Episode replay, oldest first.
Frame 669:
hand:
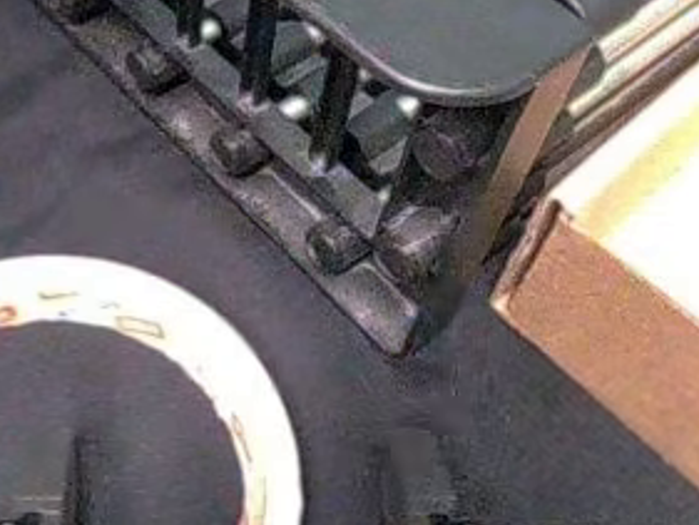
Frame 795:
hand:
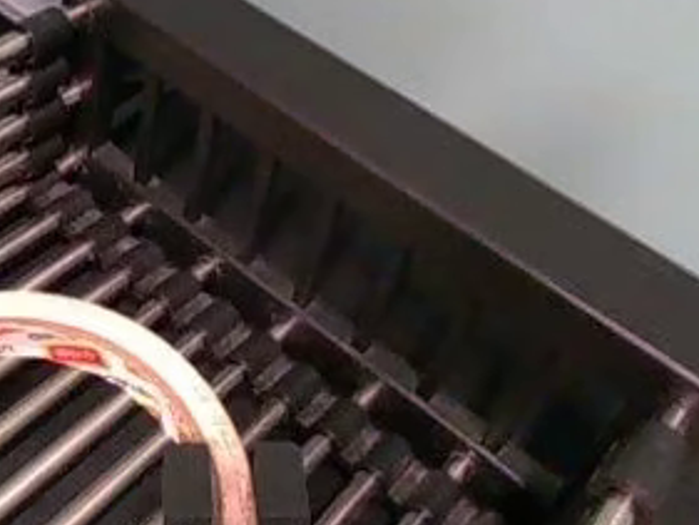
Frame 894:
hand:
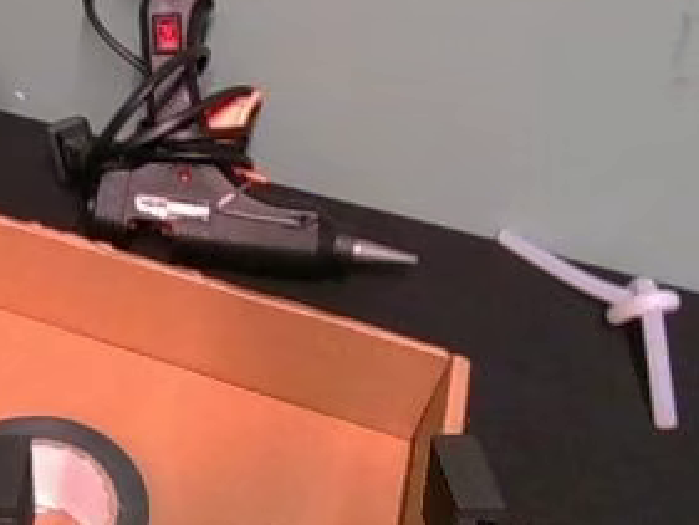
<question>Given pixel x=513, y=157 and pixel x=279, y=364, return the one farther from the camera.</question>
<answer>Pixel x=513, y=157.</answer>
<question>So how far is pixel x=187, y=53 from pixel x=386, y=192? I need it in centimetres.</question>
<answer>They're about 10.8 cm apart.</answer>
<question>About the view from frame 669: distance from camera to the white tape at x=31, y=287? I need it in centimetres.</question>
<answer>Depth: 19.3 cm.</answer>
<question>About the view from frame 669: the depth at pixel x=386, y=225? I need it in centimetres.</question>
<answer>19.2 cm, roughly.</answer>
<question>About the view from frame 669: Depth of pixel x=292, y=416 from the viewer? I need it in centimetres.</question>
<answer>I'd say 19.7 cm.</answer>
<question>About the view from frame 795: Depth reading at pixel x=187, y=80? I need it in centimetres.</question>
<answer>Around 27.9 cm.</answer>
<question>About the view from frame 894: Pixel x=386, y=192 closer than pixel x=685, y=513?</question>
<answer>no</answer>
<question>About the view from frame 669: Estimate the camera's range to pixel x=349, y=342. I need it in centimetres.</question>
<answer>Approximately 20.9 cm.</answer>
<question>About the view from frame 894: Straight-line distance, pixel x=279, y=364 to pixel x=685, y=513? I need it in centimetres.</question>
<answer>Roughly 13.4 cm in a straight line.</answer>
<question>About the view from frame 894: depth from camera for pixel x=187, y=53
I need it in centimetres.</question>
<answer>35.9 cm.</answer>
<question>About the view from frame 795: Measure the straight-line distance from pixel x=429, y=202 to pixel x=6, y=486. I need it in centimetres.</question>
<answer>Looks like 13.0 cm.</answer>
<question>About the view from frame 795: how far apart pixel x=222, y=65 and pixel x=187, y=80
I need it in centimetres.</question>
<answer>Close to 1.6 cm.</answer>
